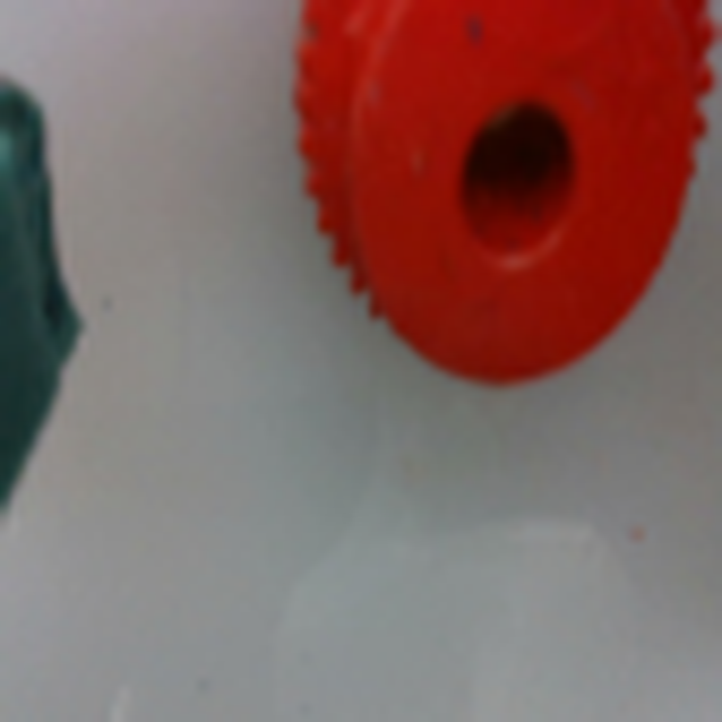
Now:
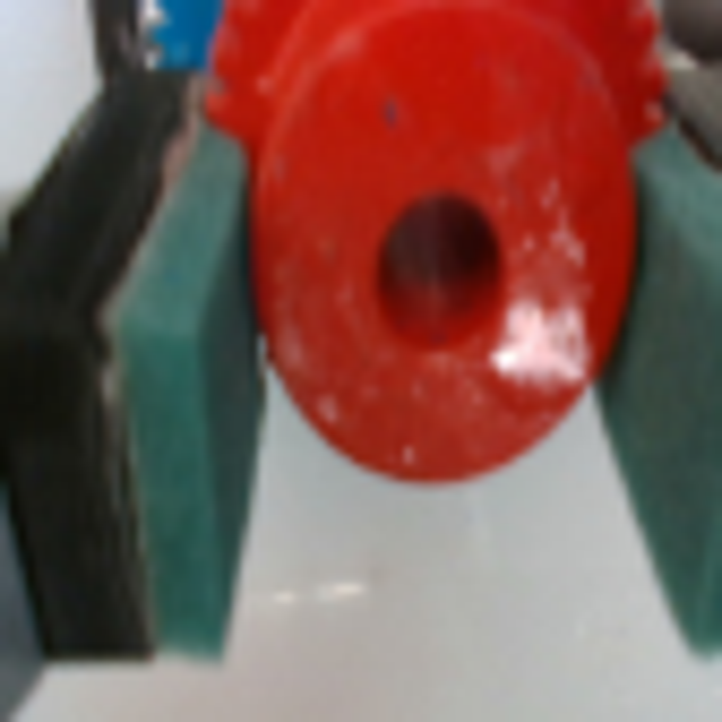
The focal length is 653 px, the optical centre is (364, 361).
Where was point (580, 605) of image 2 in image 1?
out of view
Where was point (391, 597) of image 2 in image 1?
out of view
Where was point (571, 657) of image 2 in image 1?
out of view
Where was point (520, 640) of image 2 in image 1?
out of view
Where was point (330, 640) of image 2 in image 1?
out of view
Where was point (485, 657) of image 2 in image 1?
out of view
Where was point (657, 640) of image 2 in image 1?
out of view
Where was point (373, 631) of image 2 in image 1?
out of view
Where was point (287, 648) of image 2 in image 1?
out of view
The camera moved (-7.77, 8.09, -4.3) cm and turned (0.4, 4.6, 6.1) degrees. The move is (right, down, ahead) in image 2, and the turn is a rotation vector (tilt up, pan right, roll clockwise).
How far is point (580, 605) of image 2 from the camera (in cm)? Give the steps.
Same point in image 1: out of view, so can't triangulate
Estimated depth ≈ 39.2 cm
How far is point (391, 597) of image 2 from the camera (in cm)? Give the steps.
Same point in image 1: out of view, so can't triangulate
Estimated depth ≈ 38.0 cm
